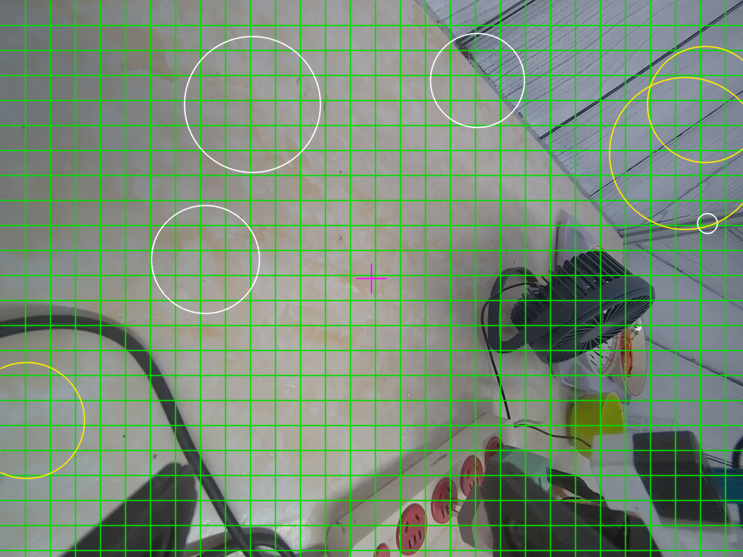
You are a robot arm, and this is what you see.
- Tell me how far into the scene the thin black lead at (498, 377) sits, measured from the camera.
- 15.0 in
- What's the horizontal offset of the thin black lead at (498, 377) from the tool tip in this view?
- Right: 8.3 in
